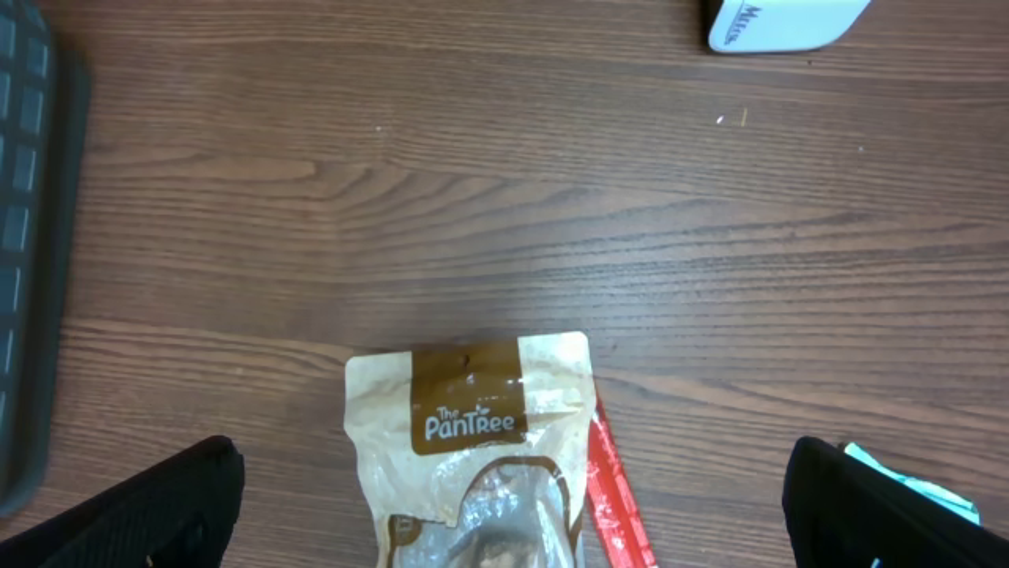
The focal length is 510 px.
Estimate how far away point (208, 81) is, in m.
0.360
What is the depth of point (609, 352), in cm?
33.4
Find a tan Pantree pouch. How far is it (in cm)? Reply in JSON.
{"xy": [467, 417], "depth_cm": 30.7}
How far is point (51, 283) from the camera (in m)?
0.338
